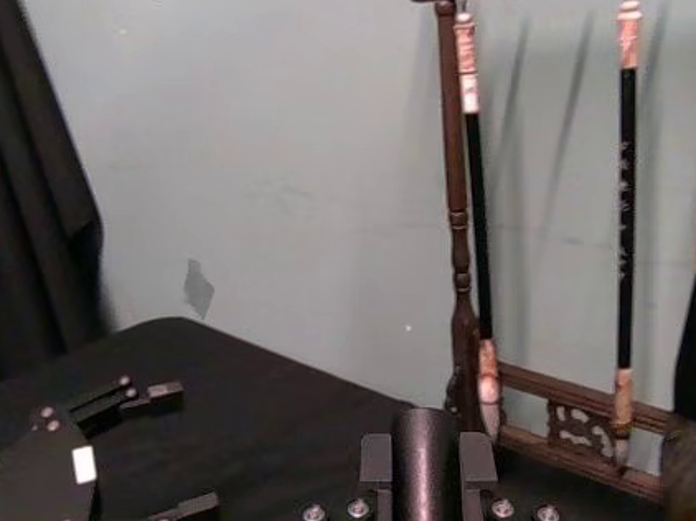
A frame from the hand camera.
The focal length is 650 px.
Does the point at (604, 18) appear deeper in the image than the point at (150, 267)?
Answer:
No
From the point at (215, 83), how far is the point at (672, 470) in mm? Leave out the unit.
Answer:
515
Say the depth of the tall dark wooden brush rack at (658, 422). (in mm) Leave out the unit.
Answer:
334
